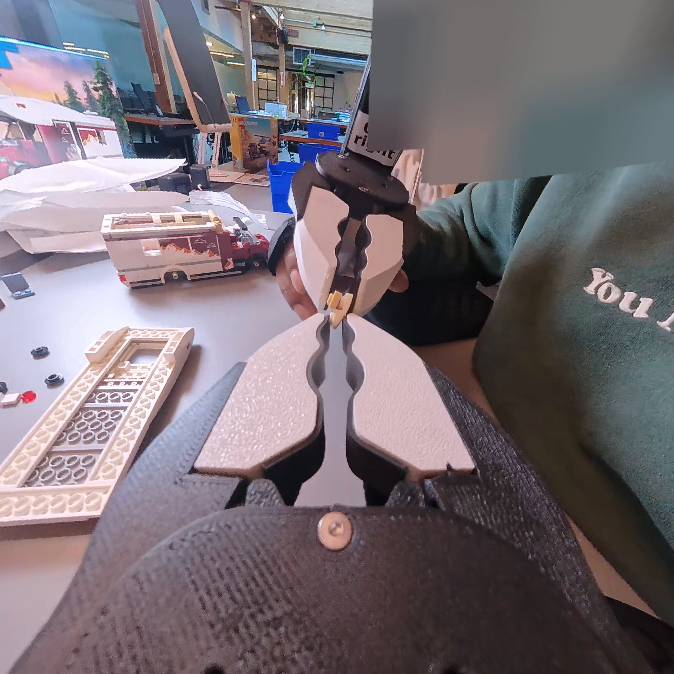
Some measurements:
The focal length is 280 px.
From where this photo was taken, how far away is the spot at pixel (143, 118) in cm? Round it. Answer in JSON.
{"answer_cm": 240}
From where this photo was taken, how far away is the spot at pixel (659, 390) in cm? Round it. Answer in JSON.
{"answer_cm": 14}
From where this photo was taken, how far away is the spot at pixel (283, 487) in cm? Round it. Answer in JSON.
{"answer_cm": 7}
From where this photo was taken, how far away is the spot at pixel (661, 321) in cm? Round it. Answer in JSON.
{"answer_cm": 15}
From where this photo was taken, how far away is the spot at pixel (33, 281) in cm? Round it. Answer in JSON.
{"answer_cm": 33}
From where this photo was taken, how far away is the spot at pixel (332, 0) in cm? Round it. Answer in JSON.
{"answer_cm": 478}
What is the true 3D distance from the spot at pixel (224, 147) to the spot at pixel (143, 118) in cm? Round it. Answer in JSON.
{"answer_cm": 64}
